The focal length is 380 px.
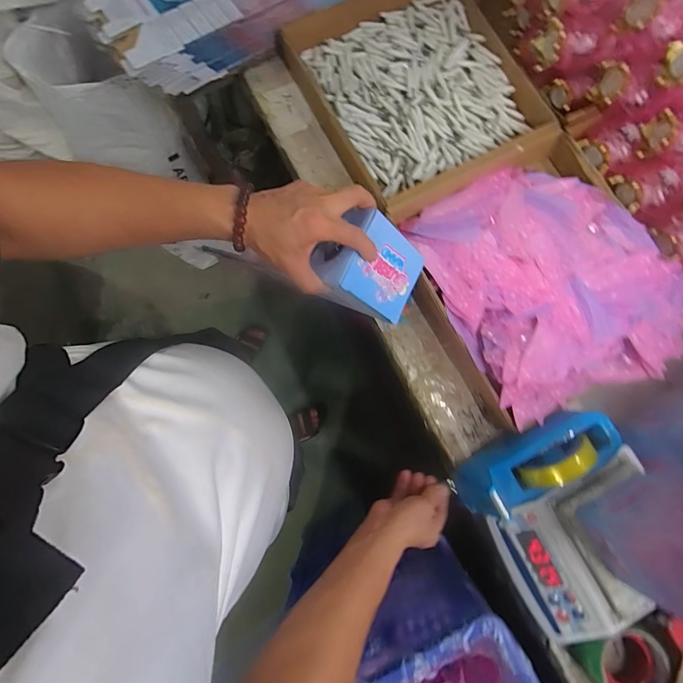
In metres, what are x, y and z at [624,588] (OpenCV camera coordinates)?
(0.348, 0.301, 0.478)

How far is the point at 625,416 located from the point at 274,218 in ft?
2.089

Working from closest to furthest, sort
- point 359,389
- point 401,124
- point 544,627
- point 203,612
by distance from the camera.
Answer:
point 203,612 < point 544,627 < point 401,124 < point 359,389

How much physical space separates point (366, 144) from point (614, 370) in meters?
0.520

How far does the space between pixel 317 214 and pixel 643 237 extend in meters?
0.558

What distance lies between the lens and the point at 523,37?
644 millimetres

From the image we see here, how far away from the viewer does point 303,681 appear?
33.5 cm

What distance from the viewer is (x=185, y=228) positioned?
0.334m

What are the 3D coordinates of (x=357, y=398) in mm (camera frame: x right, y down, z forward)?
(56, 192, 1323)

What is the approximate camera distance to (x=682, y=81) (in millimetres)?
497

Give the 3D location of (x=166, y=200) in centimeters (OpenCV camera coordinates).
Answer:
(-14.8, -12.1, 31.8)

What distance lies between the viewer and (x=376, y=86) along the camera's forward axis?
0.650 m

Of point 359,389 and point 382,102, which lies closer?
point 382,102

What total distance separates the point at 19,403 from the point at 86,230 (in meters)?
0.174

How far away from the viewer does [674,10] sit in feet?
1.662

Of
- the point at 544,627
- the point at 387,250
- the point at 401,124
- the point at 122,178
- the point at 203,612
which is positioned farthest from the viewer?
the point at 401,124

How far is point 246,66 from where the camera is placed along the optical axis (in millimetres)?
673

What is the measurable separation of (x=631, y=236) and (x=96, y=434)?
2.385ft

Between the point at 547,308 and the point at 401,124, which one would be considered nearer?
the point at 547,308

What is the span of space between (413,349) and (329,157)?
36.2 centimetres

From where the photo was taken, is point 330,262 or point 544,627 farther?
point 544,627

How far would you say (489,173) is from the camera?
0.617 m

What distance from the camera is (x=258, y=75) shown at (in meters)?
0.666
